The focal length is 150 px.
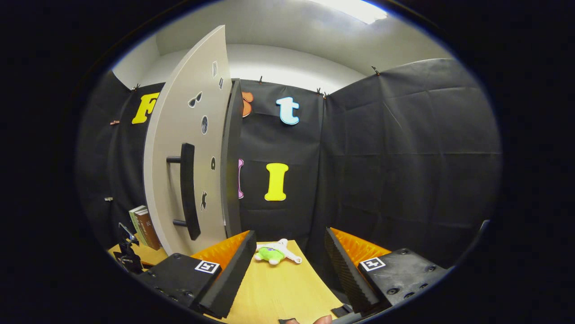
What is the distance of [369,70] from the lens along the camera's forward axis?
1250 mm

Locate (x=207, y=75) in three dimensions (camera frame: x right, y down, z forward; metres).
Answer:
(-0.161, -0.205, 0.200)

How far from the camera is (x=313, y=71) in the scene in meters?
1.16

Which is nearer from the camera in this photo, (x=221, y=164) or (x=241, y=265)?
(x=241, y=265)

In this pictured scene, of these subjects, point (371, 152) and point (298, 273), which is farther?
point (371, 152)

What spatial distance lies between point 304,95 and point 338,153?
64.4 cm

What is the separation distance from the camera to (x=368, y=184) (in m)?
0.73

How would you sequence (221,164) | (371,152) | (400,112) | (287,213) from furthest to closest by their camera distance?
(287,213), (371,152), (400,112), (221,164)

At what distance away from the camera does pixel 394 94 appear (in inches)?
21.17

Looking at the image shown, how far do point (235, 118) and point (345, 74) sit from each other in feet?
5.24

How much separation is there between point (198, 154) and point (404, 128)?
82.2 centimetres

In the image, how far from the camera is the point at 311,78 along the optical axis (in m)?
1.15

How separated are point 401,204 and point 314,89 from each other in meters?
1.25

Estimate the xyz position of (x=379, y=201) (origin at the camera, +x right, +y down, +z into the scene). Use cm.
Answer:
(49.8, 22.3, 64.7)

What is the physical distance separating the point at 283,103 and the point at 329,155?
0.58 metres

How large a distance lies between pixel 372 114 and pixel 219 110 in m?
0.81

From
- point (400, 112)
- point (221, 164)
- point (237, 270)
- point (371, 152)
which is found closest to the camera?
point (237, 270)

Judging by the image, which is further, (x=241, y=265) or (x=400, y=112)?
(x=400, y=112)

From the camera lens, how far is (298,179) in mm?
1096

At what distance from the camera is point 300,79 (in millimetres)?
1113

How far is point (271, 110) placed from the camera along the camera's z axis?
0.99 meters

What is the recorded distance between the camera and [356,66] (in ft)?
4.11

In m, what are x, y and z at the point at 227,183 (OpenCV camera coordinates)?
(-0.199, 0.065, 0.433)
